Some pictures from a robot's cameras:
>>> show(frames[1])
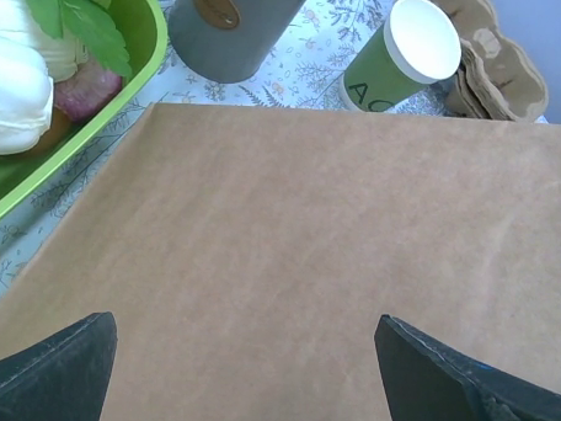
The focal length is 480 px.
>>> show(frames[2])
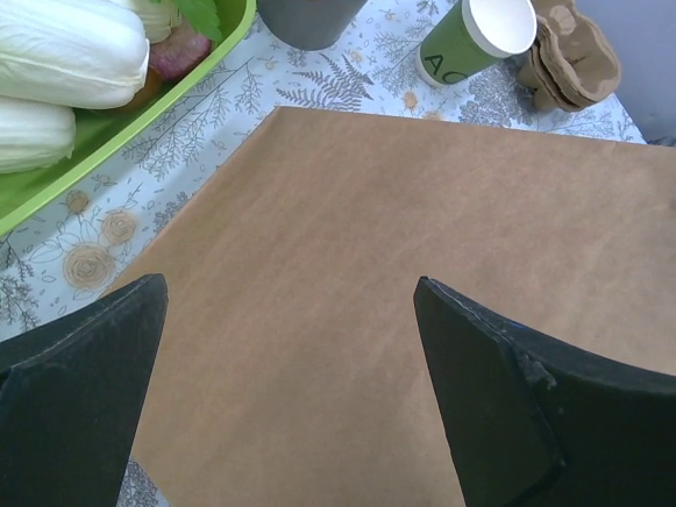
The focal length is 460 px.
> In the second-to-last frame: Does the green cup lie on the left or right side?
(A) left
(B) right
B
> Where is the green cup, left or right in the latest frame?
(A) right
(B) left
A
